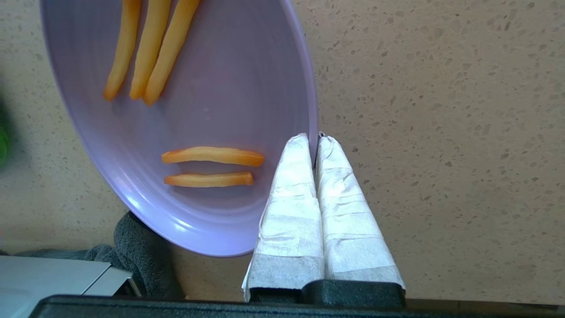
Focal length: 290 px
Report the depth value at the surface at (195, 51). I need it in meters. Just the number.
0.180
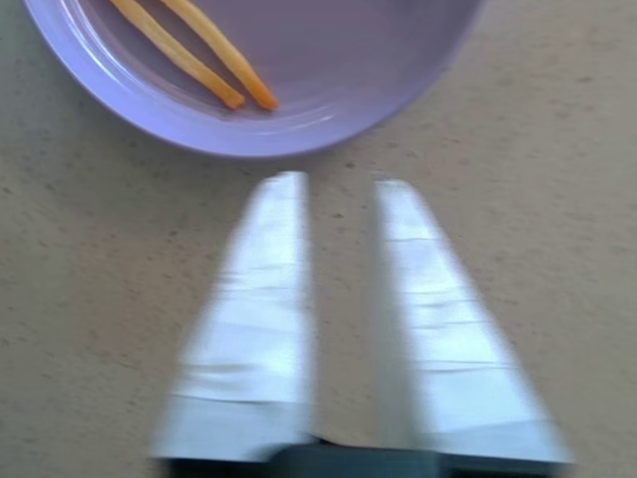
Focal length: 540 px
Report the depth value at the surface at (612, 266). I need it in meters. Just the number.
0.281
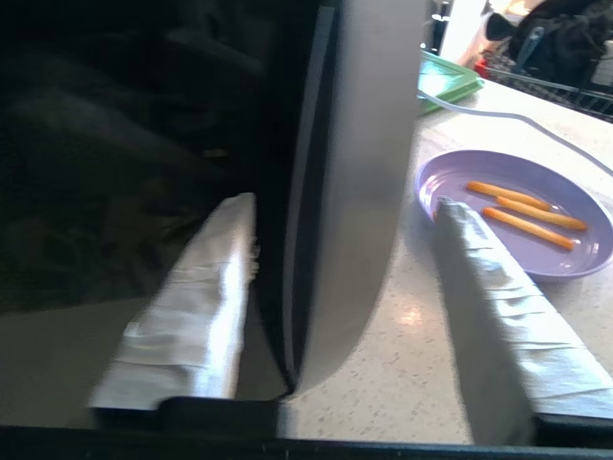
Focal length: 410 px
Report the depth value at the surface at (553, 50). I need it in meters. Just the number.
1.018
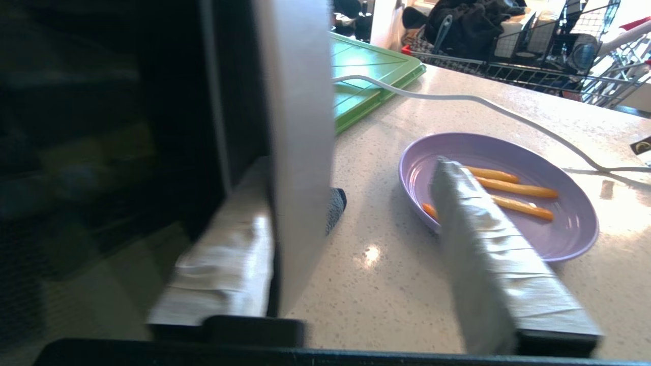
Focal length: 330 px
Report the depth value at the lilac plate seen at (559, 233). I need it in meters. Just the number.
0.327
